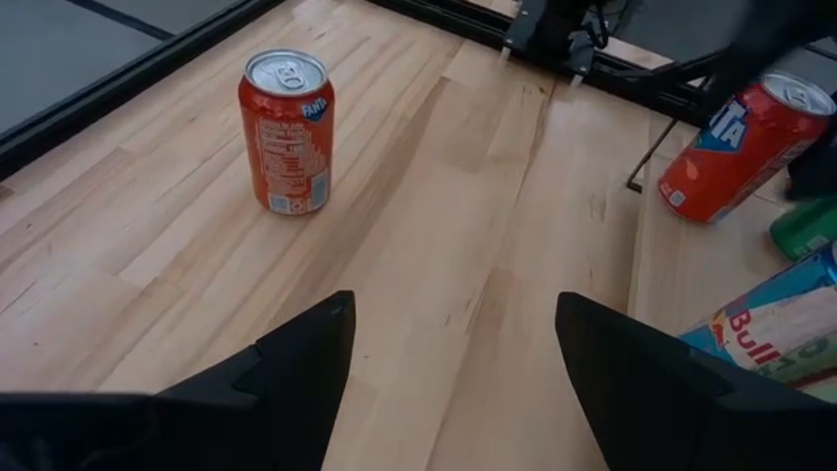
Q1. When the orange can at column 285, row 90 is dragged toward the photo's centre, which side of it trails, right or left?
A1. Left

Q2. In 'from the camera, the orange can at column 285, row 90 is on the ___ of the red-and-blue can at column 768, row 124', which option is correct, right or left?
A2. Left

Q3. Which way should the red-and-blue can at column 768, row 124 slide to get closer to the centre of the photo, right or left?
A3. Left

